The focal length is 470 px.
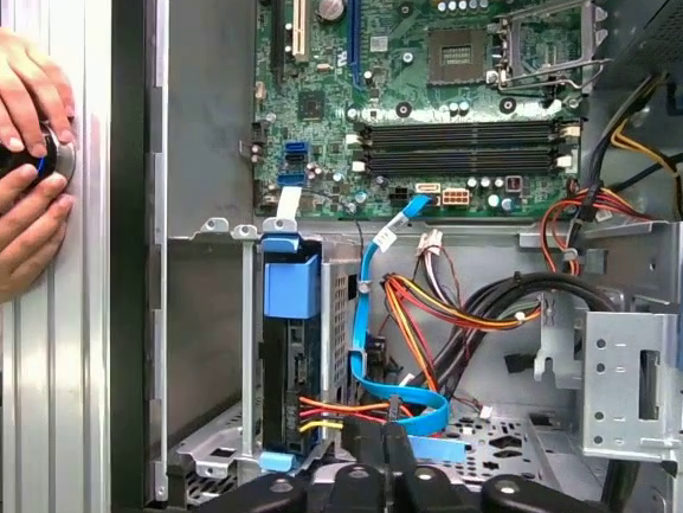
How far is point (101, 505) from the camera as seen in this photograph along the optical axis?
436 mm

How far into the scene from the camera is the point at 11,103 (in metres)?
0.38

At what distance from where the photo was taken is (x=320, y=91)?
362 millimetres

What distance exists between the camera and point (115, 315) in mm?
227

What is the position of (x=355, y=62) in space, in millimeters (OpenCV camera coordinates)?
(11, -145, 350)

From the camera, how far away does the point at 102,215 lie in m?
0.43

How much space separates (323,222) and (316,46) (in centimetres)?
13.6

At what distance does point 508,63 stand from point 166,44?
227 mm

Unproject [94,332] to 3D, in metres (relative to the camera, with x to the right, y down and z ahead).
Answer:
(-0.229, 0.070, 0.435)

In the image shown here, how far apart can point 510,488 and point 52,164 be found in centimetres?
45.3

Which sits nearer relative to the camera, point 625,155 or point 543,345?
point 543,345

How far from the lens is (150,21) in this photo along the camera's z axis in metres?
0.23

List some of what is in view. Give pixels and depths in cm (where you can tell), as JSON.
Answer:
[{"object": "blue plastic bracket", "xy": [289, 286], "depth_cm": 22.4}, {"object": "disk", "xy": [287, 373], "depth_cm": 22.8}, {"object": "blue flat cable", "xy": [363, 326]}]

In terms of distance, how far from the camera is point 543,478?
0.25 meters

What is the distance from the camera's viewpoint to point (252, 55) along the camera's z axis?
0.38 metres

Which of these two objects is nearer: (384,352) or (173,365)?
(173,365)

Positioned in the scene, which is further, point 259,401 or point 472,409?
point 472,409

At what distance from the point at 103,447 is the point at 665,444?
44.6 centimetres
